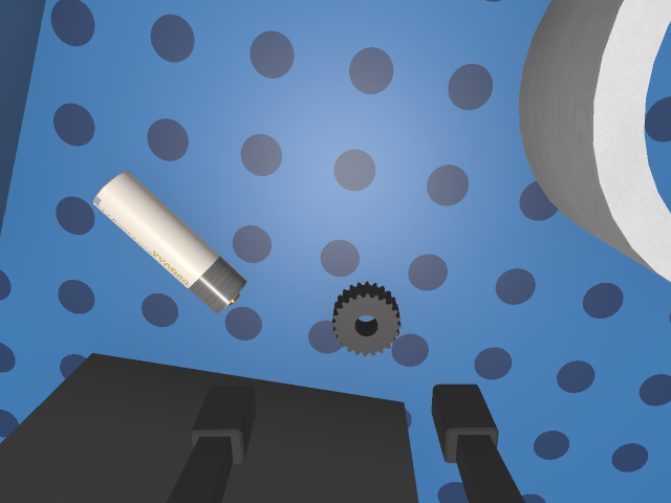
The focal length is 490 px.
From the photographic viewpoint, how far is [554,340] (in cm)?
16.6

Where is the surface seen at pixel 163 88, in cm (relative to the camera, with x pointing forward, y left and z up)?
(14.7, 5.1, 4.9)

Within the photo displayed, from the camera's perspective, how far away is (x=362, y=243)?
159 millimetres

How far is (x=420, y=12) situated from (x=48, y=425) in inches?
6.15

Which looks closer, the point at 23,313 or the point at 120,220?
the point at 120,220

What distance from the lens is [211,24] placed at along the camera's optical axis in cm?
14.0

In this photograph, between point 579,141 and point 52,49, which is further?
point 52,49

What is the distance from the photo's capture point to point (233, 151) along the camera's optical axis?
151 mm

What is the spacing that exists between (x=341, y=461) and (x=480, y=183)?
0.093 meters

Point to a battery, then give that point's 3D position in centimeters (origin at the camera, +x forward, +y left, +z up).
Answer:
(170, 241), at (14.7, 4.9, 0.3)

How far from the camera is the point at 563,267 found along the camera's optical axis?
15.8 cm

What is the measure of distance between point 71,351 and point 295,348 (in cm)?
8.0

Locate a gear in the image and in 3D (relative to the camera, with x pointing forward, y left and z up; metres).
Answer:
(369, 330), at (0.161, -0.011, -0.026)

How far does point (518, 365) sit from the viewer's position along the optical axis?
170mm

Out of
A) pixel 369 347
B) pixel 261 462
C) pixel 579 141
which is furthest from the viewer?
pixel 369 347

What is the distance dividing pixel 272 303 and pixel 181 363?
0.135 feet

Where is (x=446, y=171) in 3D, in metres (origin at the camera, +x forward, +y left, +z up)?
(0.150, -0.034, 0.025)

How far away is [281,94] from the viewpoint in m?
0.146

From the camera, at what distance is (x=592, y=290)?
0.160m
